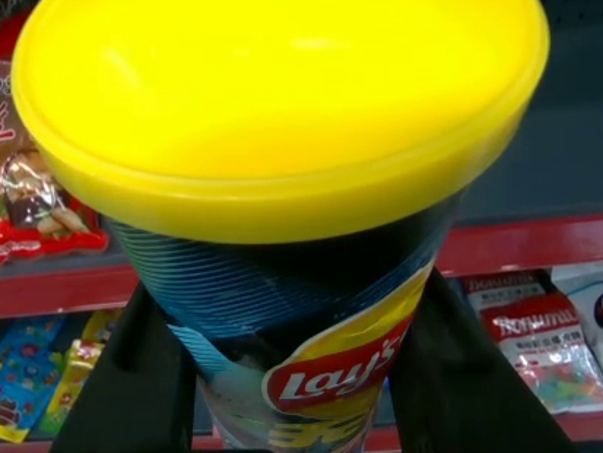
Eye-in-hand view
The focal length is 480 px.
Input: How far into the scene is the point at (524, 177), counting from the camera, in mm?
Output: 416 millimeters
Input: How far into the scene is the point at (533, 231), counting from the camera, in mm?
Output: 382 millimeters
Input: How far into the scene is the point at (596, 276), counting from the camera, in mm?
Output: 759 millimeters
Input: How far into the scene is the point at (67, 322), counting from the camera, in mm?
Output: 832 millimeters
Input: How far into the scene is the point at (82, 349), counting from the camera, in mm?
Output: 780 millimeters
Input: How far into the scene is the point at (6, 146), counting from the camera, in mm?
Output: 411 millimeters
